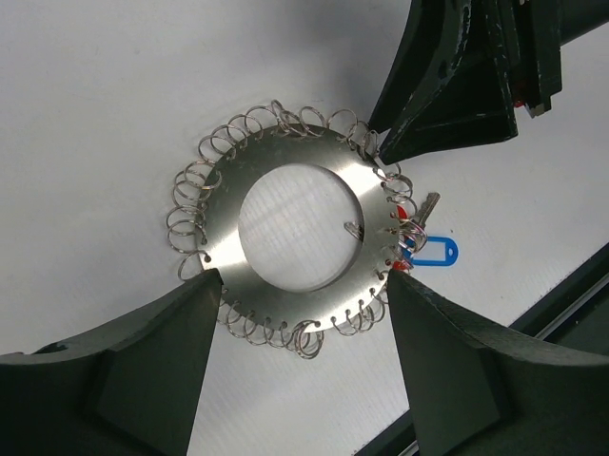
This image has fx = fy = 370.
Report the depth value at the spot at (x=127, y=53). Use inches. No need to be exact. Digits only. Answer: 9
Need to know if the spot at (x=551, y=173) is further from the camera than the spot at (x=465, y=91). (yes/no) Answer: Yes
Estimate the distance that separates the spot at (x=319, y=439) and the spot at (x=551, y=173). Use inches. No need to be exact. Digits only. Answer: 11
Determine whether the spot at (x=319, y=439) is positioned at a distance of less than 20 in from the camera. (yes/no) Answer: Yes
How long would a straight line from the spot at (x=586, y=231) to the spot at (x=465, y=91) be (inches)? No need to be exact. Digits only. Answer: 8
Which of the spot at (x=147, y=66) and the spot at (x=586, y=231) is at the front, depth-wise? Answer: spot at (x=147, y=66)
Along the viewing direction, how far away is the spot at (x=41, y=196) (inches)? No need to be exact. Digits only. Answer: 8
